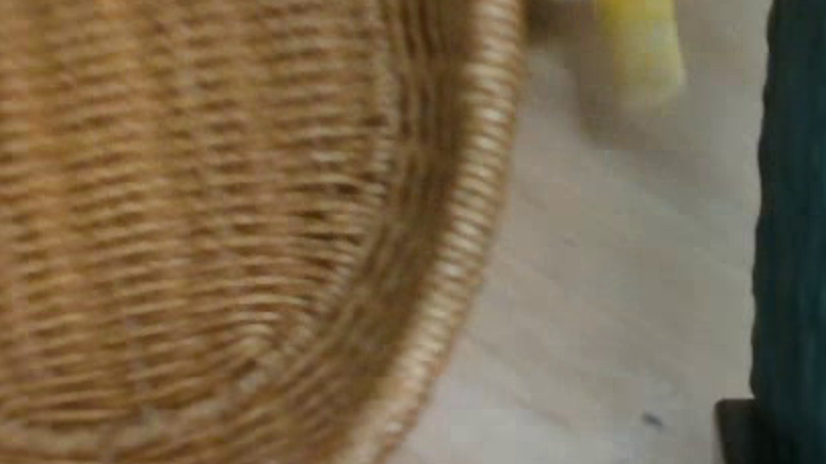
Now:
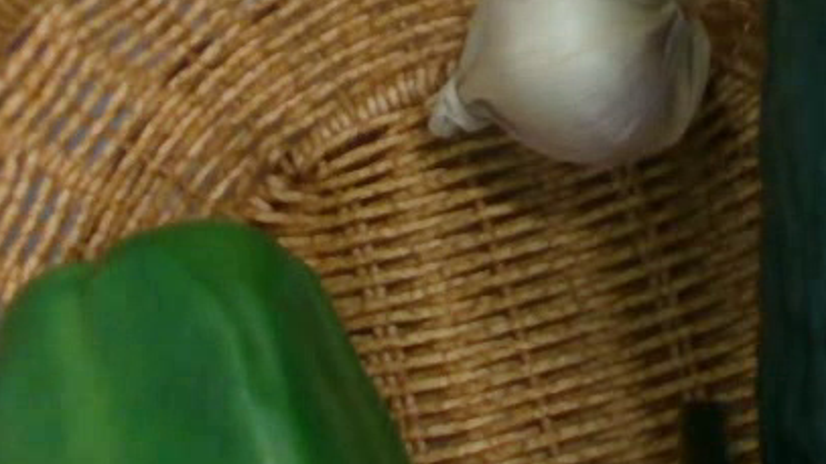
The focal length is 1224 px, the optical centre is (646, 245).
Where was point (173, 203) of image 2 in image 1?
out of view
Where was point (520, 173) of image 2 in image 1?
out of view
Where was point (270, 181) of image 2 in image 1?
out of view
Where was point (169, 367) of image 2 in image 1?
out of view
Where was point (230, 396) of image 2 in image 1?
out of view
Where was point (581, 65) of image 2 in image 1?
out of view
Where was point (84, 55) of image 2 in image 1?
out of view
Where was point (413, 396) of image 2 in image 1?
out of view
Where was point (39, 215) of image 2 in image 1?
out of view
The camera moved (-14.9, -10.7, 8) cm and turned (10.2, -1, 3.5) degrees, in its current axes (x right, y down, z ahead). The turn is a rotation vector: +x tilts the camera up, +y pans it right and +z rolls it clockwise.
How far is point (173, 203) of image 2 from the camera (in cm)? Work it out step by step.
Same point in image 1: out of view, so can't triangulate
Estimated depth ≈ 26.8 cm
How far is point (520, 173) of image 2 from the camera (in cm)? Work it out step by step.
Same point in image 1: out of view, so can't triangulate
Estimated depth ≈ 26.4 cm
